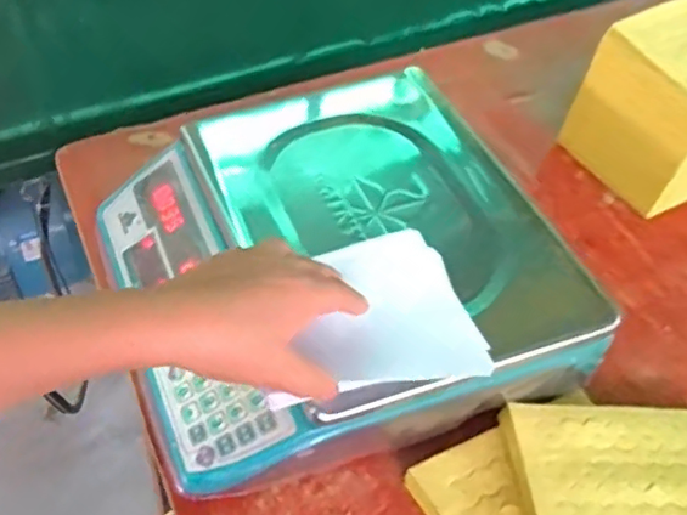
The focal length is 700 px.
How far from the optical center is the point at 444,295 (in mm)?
507

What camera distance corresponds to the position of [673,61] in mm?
681

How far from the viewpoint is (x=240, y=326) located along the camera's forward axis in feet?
1.223

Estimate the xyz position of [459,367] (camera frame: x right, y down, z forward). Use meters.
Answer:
(0.071, 0.073, 0.472)

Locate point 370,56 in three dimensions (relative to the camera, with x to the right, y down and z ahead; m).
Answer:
(0.022, -0.225, 0.849)

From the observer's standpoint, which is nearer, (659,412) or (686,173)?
(659,412)

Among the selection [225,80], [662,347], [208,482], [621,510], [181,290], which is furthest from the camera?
[225,80]

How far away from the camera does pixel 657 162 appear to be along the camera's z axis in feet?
2.331

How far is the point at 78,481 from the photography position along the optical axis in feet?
4.322

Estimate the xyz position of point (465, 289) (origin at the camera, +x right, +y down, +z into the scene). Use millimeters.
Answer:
(81, 25, 524)

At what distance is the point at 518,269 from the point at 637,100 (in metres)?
0.251

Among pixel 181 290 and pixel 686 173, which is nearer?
pixel 181 290

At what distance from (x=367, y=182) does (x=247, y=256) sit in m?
0.181

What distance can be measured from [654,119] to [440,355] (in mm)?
351

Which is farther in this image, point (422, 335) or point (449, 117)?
point (449, 117)

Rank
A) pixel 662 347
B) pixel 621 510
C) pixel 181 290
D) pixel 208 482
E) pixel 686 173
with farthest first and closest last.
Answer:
pixel 686 173 > pixel 662 347 > pixel 621 510 > pixel 208 482 > pixel 181 290

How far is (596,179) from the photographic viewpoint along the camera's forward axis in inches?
29.95

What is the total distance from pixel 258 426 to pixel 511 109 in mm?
504

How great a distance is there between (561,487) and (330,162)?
0.962 ft

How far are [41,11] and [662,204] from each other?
2.355ft

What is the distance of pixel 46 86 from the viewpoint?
2.564 feet

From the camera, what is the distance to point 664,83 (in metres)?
0.682

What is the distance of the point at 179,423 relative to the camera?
0.485 m
